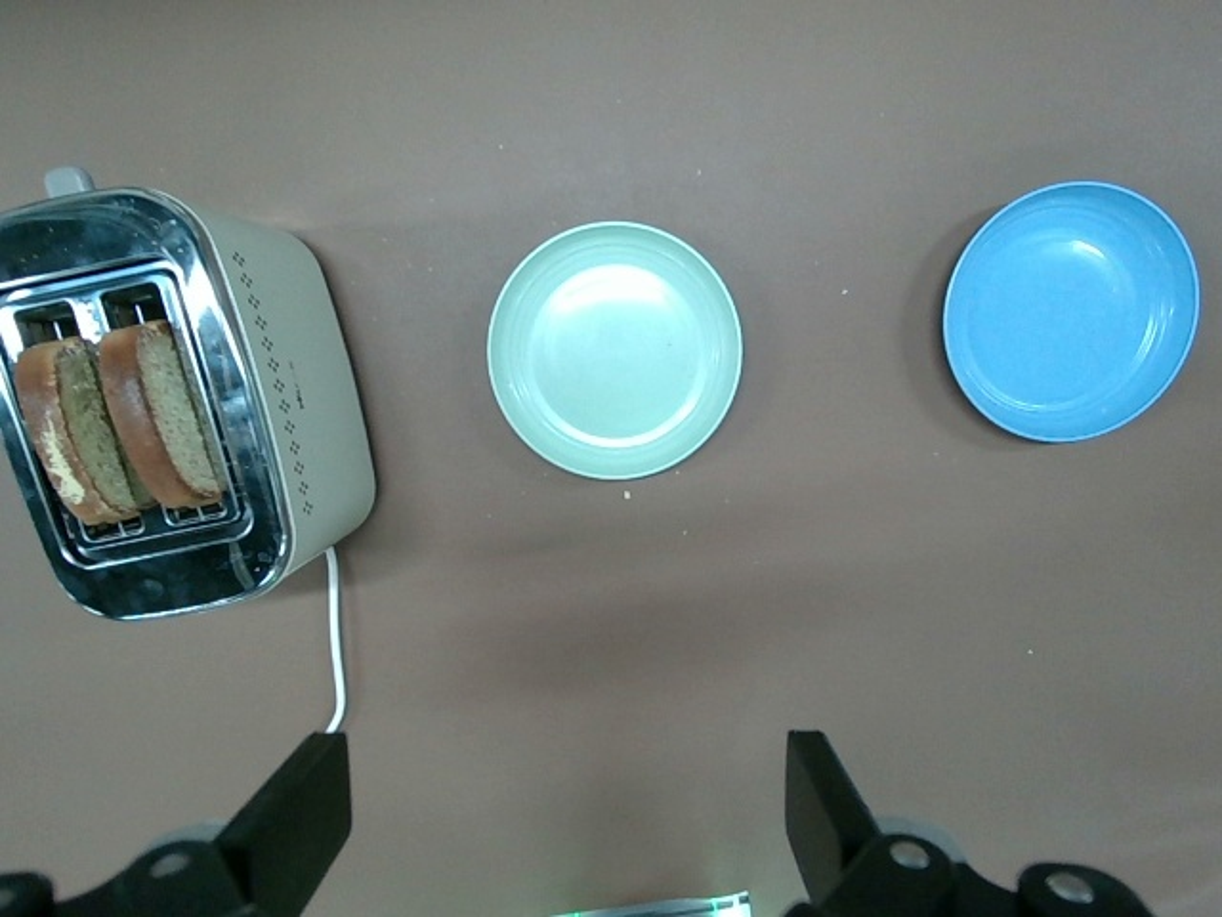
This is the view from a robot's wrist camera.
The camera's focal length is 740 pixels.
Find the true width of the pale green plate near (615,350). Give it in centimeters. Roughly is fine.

20 cm

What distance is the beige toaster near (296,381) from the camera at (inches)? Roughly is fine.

19 in

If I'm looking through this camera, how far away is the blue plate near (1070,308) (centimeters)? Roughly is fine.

58 cm

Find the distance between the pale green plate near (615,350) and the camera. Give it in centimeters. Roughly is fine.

59 cm

